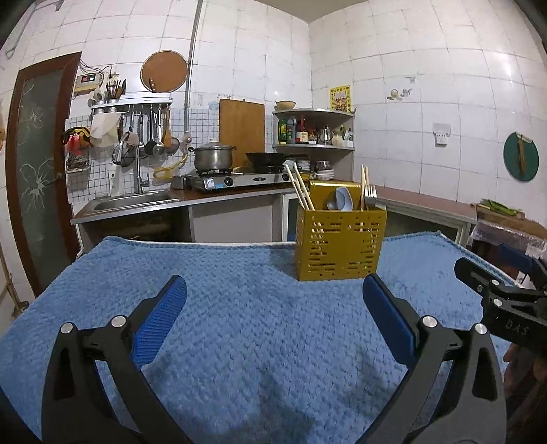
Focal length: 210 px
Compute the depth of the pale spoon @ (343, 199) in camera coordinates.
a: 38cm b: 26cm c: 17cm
a
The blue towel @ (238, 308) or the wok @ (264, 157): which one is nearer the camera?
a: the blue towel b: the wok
a
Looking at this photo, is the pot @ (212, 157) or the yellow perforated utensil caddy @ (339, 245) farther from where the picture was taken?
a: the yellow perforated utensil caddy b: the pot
b
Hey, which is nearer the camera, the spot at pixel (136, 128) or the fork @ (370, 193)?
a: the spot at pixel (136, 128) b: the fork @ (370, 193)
b
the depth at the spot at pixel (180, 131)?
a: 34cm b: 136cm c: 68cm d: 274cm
b
